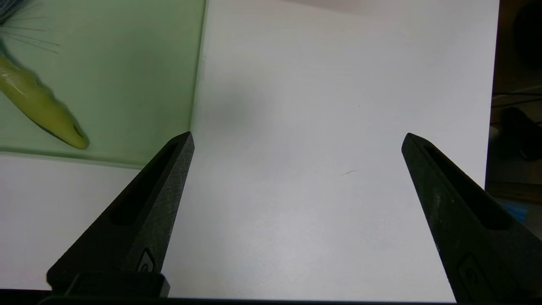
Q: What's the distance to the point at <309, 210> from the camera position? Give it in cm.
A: Approximately 33.7 cm
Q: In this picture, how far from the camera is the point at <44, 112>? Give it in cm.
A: Approximately 27.1 cm
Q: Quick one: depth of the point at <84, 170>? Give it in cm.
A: Approximately 30.1 cm
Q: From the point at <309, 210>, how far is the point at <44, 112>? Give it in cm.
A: Approximately 30.0 cm
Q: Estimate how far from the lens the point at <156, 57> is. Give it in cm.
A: Approximately 31.7 cm
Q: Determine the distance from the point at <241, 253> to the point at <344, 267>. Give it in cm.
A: Approximately 13.0 cm
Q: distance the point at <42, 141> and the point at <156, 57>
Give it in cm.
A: Approximately 15.2 cm
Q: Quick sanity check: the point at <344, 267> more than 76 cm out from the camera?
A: No
